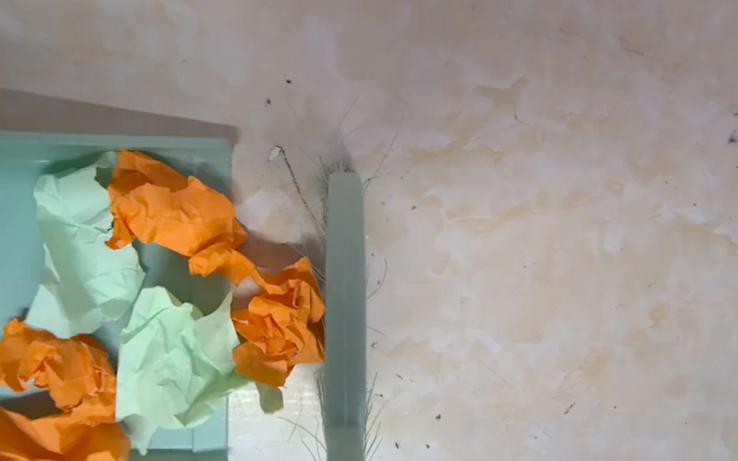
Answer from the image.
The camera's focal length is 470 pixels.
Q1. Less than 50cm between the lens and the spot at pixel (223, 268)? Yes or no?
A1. Yes.

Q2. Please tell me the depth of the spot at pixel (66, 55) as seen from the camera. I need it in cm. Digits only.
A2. 18.4

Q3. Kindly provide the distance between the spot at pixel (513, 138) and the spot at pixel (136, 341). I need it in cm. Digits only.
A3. 19.8

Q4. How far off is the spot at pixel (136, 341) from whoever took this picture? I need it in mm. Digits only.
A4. 190

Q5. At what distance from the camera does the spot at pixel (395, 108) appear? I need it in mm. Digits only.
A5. 224

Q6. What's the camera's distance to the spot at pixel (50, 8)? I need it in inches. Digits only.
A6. 7.1

